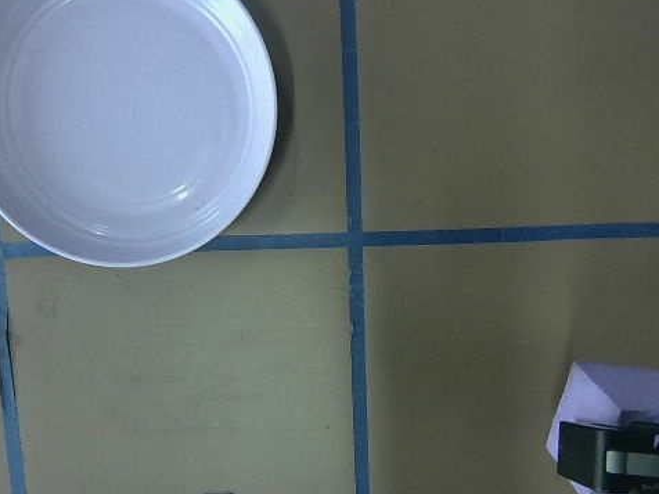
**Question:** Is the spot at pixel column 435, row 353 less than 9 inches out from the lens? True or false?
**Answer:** False.

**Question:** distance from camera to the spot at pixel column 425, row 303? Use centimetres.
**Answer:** 42.4 centimetres, roughly.

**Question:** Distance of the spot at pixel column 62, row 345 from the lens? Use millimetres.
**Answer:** I'd say 446 millimetres.

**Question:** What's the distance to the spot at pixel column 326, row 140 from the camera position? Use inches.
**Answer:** Around 16.5 inches.

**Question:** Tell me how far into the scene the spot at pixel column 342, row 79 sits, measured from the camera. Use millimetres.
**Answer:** Depth: 415 millimetres.

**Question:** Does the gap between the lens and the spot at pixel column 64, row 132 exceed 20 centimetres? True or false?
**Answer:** True.

